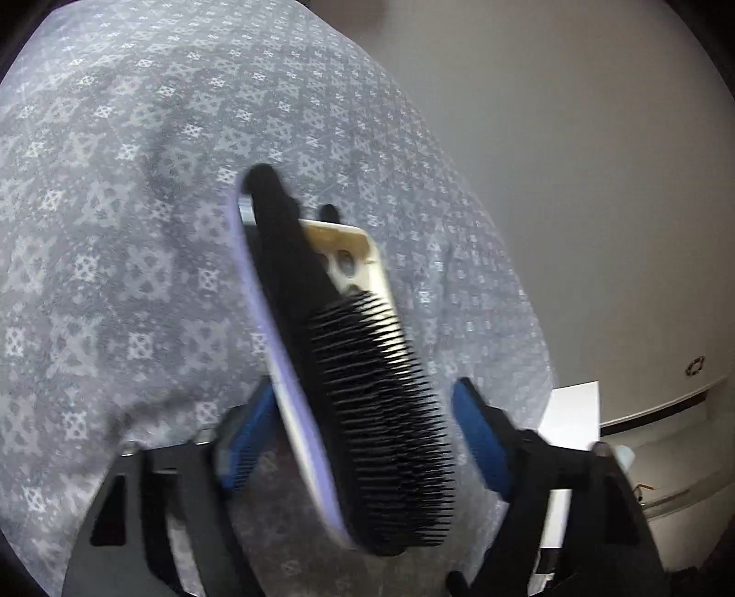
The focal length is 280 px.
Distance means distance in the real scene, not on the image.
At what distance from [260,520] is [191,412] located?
2.91 inches

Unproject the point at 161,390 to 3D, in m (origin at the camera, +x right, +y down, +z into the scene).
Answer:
(-0.098, 0.040, 0.104)

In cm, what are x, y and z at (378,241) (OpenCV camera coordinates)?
(1.0, -5.5, 23.5)

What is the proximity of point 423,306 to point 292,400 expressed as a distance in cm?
19.2

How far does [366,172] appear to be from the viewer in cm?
24.7

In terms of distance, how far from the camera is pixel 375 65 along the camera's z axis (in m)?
0.335

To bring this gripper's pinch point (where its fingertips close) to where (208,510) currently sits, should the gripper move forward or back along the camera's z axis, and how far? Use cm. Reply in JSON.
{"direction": "back", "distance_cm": 8.5}

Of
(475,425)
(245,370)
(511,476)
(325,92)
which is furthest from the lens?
(325,92)

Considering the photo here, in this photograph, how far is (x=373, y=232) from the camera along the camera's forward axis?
0.234 metres

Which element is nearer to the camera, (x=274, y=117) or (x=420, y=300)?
(x=274, y=117)

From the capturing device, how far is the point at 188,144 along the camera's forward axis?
132mm

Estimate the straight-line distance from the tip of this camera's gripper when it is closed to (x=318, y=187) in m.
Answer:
0.150

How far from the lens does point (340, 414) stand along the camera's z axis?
0.085 meters

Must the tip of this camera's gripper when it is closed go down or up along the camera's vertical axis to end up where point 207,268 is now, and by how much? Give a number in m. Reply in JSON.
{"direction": "up", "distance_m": 0.055}

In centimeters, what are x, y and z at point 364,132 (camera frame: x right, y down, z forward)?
(-0.2, -18.5, 26.0)

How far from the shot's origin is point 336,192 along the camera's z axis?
8.40 inches

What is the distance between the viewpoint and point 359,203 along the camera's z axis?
23.1cm

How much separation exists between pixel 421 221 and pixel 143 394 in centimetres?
28.9

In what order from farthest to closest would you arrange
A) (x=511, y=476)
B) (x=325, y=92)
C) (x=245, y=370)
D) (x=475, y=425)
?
(x=325, y=92) → (x=245, y=370) → (x=475, y=425) → (x=511, y=476)

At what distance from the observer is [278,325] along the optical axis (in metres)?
0.089

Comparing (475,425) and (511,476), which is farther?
(475,425)

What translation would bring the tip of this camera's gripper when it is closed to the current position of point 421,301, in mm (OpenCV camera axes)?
(50, -39, 126)

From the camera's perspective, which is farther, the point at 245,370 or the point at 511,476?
the point at 245,370

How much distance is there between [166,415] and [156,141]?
15.9cm

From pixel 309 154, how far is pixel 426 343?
0.192 m

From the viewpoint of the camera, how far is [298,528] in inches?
5.10
